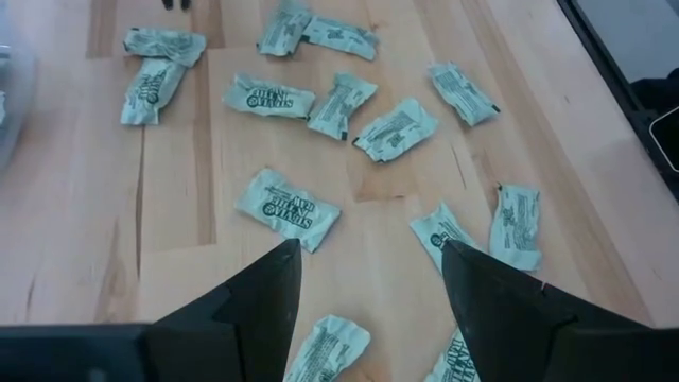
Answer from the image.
(1) Before I do anything, I need to know how wide the pale green paper sachet located at (300, 216) is.
Solution: about 30 millimetres
(2) The pale green paper sachet located at (300, 216) — how long is it?
Solution: about 57 millimetres
(3) Work out how far the packet located at (352, 90) is from the camera's viewpoint.
Solution: about 252 millimetres
(4) Compute the depth of the pale green paper sachet located at (300, 216) in camera coordinates.
Solution: about 213 millimetres
